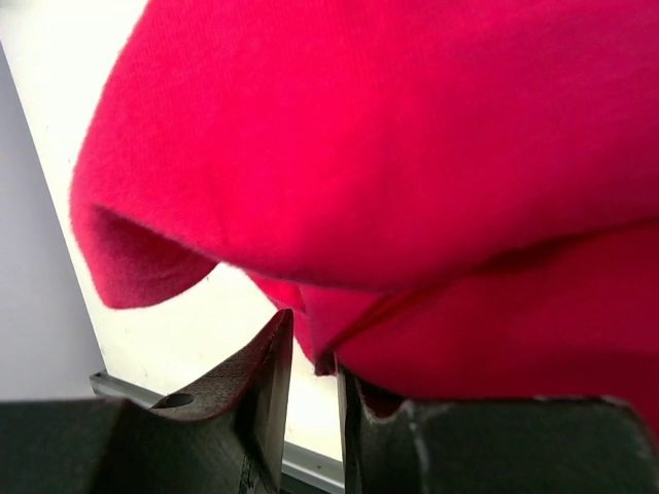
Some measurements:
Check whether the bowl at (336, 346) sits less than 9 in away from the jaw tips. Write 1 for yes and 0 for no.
not in frame

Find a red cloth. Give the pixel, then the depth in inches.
(412, 154), 2.7 in

